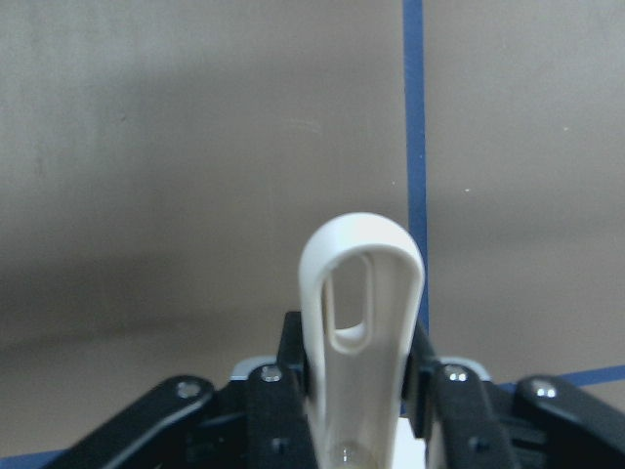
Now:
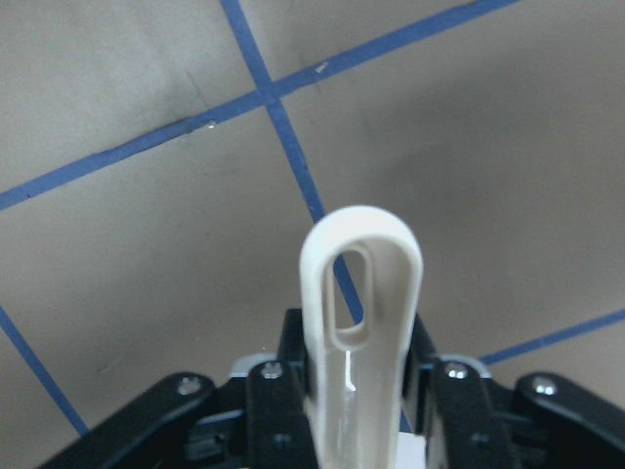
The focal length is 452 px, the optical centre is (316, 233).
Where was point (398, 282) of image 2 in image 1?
moved
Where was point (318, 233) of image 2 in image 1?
moved
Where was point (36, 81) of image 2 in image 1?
out of view
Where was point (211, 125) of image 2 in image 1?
out of view
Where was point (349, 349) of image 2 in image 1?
moved
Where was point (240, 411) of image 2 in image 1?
on the gripper
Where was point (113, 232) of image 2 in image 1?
out of view
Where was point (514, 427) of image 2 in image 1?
on the gripper
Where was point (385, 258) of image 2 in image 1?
moved
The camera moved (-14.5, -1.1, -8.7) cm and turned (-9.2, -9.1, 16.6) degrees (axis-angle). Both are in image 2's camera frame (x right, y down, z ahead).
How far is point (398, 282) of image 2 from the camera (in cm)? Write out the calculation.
Match in image 1: it moved, so can't triangulate
Estimated depth ≈ 13.2 cm
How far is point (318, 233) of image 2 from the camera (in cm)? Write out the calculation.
Match in image 1: it moved, so can't triangulate
Estimated depth ≈ 12.4 cm
